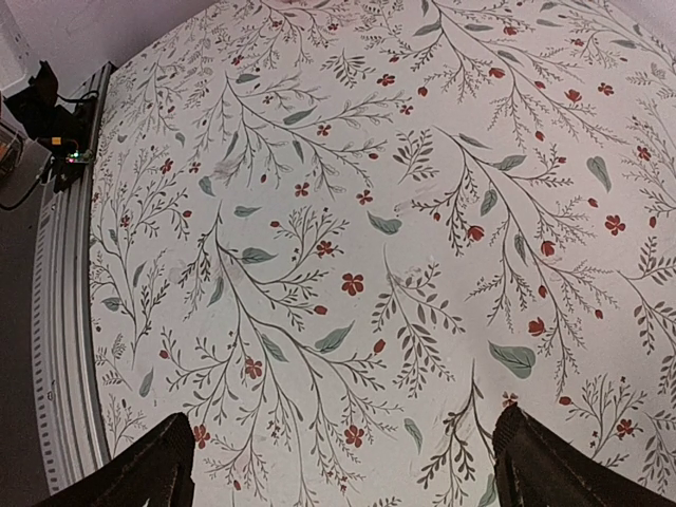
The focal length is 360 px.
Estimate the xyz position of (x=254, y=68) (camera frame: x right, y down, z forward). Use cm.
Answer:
(-10.1, -21.6, 38.0)

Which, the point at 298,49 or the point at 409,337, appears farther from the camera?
the point at 298,49

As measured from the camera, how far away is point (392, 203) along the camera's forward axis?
26.6cm

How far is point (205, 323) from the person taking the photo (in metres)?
0.274

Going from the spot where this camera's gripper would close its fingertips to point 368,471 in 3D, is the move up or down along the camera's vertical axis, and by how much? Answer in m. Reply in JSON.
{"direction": "down", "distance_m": 0.090}

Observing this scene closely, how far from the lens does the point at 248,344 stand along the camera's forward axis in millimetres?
258

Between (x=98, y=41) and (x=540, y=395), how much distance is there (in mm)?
846

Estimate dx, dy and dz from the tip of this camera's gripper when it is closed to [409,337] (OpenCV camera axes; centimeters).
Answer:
(4.4, 0.4, 13.5)

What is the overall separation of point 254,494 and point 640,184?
37.5cm

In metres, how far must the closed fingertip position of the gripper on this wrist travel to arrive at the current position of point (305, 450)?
0.152

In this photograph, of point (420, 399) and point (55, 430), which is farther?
point (55, 430)

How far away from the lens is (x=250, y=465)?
224 mm

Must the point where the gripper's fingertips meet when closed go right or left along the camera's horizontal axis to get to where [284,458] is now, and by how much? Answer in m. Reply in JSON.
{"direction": "left", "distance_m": 0.039}

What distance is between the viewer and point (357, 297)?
24.8 cm

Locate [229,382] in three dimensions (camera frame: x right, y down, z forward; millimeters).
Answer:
(-83, 99, 251)

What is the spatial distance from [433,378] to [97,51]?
0.792 metres

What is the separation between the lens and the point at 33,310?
358 mm

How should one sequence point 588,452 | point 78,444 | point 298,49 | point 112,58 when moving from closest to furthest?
point 588,452 < point 78,444 < point 298,49 < point 112,58

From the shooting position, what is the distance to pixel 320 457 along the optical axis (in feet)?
0.702

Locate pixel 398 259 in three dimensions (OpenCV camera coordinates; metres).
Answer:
(0.041, 0.006, 0.249)

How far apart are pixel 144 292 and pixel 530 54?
438 mm

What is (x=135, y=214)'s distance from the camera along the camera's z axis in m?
0.348

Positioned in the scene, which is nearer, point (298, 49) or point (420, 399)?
point (420, 399)

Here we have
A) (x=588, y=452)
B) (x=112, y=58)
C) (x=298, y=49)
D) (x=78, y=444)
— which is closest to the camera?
(x=588, y=452)

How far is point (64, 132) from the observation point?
1.382 ft

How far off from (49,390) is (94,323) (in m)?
0.118

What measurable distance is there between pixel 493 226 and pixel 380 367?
12.4 cm
